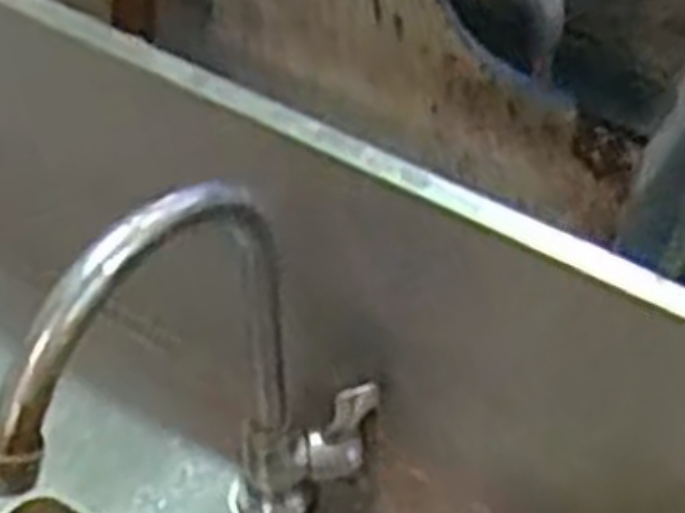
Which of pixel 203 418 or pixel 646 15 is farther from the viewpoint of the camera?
pixel 646 15

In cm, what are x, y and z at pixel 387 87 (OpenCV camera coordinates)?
(3.9, -14.7, 119.4)

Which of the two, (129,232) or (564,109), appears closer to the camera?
(129,232)

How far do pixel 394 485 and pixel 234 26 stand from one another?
0.633 metres

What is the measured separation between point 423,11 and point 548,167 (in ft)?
0.541

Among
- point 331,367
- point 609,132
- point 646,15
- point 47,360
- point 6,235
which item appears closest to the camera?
point 47,360

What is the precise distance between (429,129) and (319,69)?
4.73 inches

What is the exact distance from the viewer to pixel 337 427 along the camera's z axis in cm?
69.7

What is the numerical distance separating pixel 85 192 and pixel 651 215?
762 millimetres

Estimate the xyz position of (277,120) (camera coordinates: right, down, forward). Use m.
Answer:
(-0.030, -0.063, 0.631)

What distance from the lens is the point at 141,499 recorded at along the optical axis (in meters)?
0.745

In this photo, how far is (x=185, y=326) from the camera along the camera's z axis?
757mm

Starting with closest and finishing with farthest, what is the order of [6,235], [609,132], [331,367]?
[331,367] → [6,235] → [609,132]

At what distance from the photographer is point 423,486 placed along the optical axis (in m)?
0.726

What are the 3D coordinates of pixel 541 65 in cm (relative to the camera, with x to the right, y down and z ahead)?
(17.4, -16.7, 119.8)

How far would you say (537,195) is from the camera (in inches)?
45.70

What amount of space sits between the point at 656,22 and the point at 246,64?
0.433m

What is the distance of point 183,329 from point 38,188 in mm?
176

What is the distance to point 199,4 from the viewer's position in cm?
125.7

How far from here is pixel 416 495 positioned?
2.400ft

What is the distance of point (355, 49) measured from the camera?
3.920 ft

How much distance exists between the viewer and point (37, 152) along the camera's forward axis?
0.893m

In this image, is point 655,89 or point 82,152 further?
point 655,89
